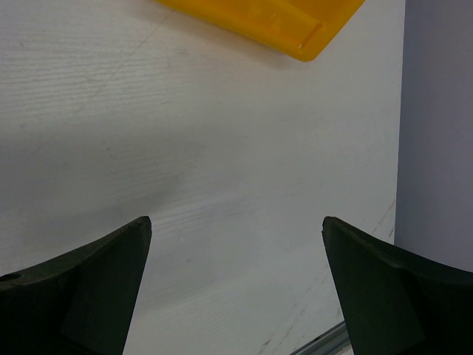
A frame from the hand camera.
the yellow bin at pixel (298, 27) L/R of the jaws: right
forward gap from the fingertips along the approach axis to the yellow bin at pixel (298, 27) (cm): 12.3
